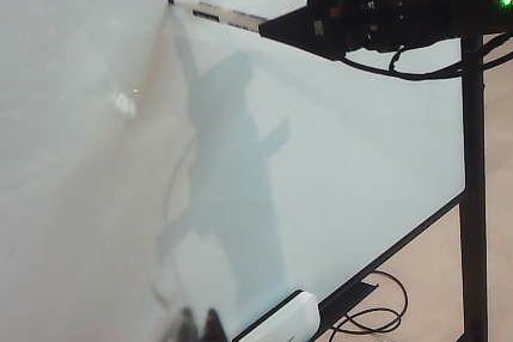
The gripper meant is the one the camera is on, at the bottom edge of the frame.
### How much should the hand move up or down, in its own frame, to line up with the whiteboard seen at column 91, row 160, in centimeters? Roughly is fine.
Down by 21 cm

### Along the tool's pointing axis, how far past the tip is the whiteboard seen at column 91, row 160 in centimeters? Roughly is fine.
36 cm

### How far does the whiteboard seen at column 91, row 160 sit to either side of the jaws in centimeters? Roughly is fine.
Left by 14 cm

